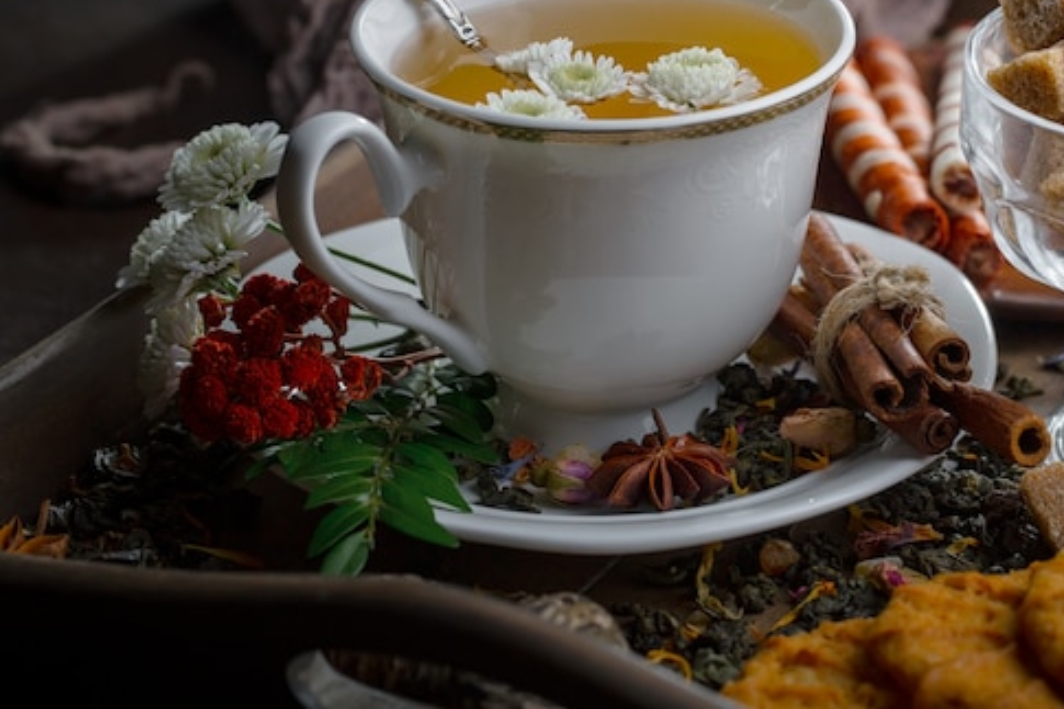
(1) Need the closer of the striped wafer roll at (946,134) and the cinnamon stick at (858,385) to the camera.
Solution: the cinnamon stick
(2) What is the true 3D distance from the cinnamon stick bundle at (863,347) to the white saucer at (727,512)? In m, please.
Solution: roughly 0.053 metres
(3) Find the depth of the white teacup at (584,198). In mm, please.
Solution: roughly 551 millimetres
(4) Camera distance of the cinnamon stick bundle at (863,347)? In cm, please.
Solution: roughly 58.8 centimetres
